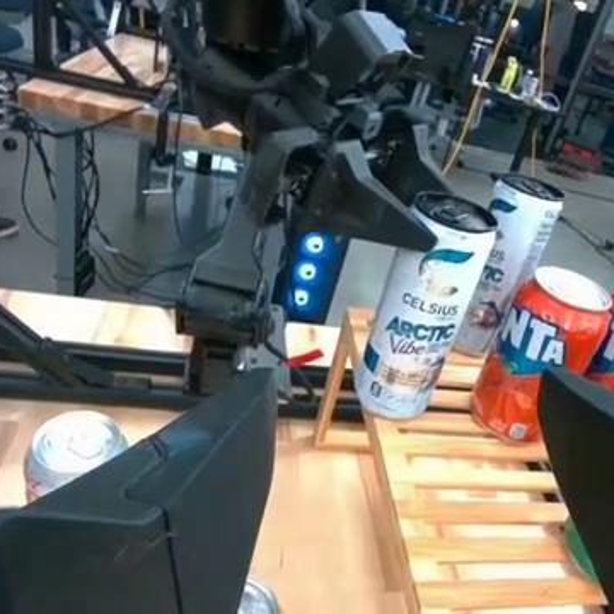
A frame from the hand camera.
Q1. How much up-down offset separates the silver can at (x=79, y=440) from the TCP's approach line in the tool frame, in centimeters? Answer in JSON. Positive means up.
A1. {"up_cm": -16.3}

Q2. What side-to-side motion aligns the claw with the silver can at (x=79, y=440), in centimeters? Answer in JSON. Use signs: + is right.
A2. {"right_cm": -20.7}

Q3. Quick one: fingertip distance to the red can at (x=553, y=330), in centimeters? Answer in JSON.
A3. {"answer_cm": 27.2}

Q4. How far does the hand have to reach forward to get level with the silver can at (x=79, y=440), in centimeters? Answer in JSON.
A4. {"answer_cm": 21.9}

